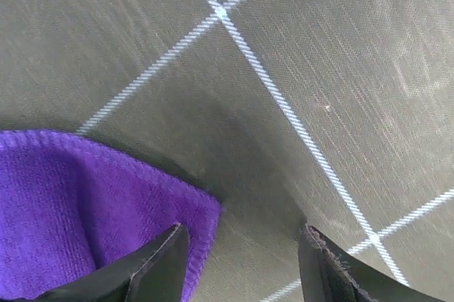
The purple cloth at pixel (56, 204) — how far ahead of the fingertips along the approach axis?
0.7 centimetres
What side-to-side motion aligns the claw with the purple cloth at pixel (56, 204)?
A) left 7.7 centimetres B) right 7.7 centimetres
A)
